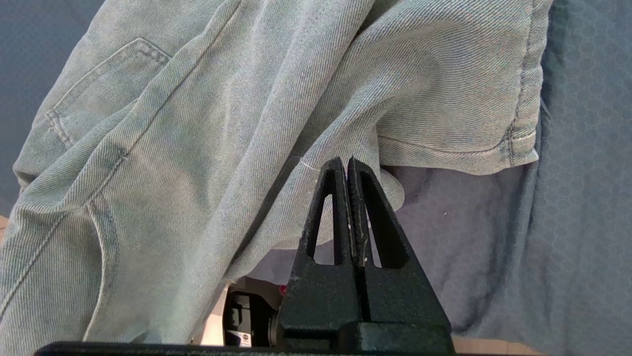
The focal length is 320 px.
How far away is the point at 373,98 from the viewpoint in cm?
16.4

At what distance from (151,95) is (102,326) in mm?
185

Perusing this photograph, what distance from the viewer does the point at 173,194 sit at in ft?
0.75

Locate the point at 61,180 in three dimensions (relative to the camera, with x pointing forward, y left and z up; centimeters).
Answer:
(22.5, 18.4, -0.1)

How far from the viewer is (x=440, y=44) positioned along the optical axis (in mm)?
152

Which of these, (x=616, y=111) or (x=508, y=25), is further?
(x=616, y=111)

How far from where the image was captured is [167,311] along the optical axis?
257 mm

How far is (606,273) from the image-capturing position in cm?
22.6

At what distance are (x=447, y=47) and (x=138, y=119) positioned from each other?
0.635 feet

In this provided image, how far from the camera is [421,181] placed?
0.23 metres

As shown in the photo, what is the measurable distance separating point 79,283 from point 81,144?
105mm

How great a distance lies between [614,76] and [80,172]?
13.70 inches

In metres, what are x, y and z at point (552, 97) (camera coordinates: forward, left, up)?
(0.202, -0.150, 0.052)

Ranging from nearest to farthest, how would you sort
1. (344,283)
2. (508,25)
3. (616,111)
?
(344,283) < (508,25) < (616,111)

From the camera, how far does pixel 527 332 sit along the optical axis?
0.841ft

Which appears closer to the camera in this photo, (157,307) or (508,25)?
(508,25)

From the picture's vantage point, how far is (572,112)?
0.657 ft

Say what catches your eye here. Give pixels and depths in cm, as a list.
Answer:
- shorts (222,123): 21.9 cm
